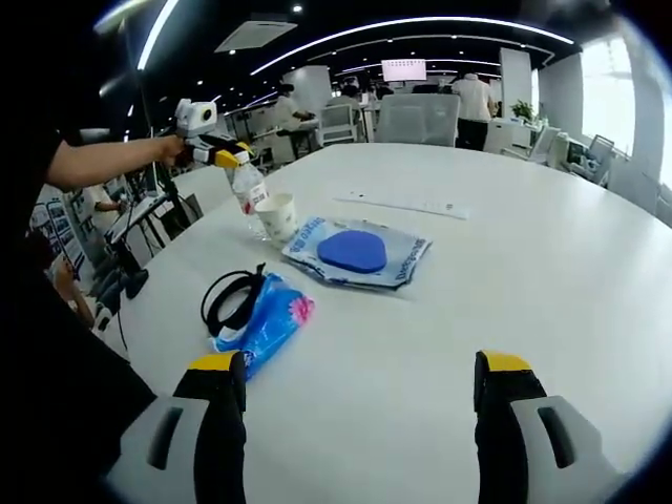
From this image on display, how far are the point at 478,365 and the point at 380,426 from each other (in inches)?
5.05

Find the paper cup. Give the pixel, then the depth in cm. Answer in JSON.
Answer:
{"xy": [277, 219], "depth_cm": 34.6}

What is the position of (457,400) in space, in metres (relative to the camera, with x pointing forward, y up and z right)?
(0.160, -0.136, 0.097)

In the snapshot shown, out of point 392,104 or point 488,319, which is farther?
point 392,104

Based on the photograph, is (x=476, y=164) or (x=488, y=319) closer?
(x=488, y=319)

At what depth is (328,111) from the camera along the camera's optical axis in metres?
2.486

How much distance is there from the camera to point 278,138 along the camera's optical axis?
3.860 metres

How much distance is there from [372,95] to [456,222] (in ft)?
11.756

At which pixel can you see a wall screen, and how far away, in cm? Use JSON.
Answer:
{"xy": [404, 69], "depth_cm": 213.2}

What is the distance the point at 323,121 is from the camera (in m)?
2.574

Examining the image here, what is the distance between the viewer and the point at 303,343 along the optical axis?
0.238m

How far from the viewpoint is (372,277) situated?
0.946 ft

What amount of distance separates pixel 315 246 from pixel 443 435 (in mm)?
320

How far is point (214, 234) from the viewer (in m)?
0.500

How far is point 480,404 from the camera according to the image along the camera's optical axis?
6.6 centimetres

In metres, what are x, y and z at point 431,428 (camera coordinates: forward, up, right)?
(0.145, -0.154, 0.068)

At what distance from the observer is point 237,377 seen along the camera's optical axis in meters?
0.082

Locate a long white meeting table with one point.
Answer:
(588, 284)

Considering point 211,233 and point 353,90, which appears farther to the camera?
point 353,90

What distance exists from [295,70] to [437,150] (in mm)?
5382
